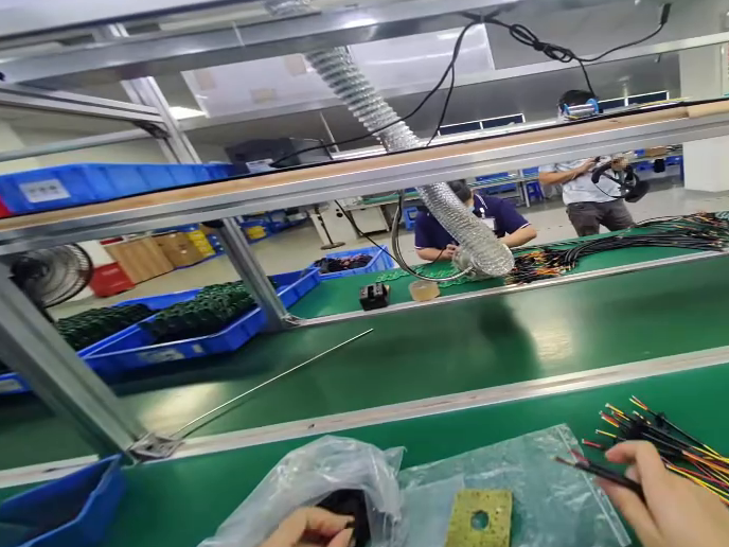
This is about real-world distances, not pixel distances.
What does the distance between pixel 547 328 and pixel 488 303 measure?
192 mm

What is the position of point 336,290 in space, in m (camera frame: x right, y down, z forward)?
(-0.088, 0.076, 1.416)

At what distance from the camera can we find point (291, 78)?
81.6 cm

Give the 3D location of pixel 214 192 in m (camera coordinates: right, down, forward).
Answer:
(-0.175, -0.139, 0.502)

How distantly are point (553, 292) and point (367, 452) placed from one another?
2.167 ft

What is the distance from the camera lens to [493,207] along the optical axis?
4.340ft

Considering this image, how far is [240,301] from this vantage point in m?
1.354

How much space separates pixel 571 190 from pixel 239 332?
5.428 feet

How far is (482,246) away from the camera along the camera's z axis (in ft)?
2.368

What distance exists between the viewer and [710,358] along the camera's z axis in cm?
40.1

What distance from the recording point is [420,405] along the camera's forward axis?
603mm

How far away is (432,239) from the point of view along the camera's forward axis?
147.2cm

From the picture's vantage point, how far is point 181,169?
67.6 cm

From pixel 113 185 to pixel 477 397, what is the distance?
2.212ft

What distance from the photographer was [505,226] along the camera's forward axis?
133.3 centimetres

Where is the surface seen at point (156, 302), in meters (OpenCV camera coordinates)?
(-0.750, 0.123, 1.745)

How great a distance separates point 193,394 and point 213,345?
21.6 centimetres
